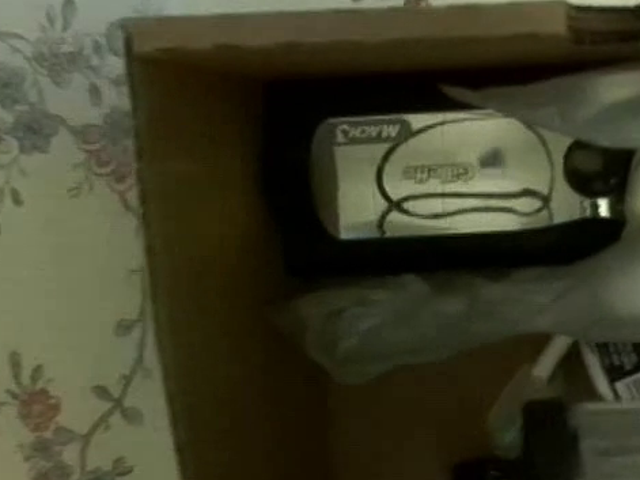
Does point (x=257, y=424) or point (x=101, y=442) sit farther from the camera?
Point (x=101, y=442)
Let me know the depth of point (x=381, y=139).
Approx. 0.297 m
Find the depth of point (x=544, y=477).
Approx. 0.131 m
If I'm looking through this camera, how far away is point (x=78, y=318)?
Approx. 0.339 m
